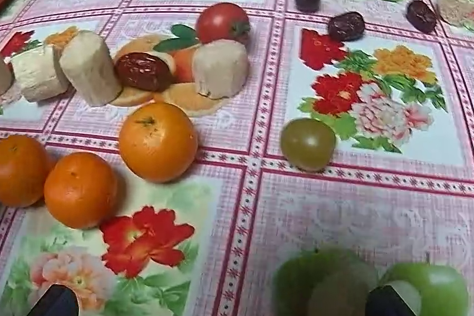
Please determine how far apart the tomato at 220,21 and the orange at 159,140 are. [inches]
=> 3.4 in
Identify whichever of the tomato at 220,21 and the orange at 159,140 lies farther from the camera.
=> The tomato
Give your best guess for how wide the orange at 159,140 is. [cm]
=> 3.3 cm
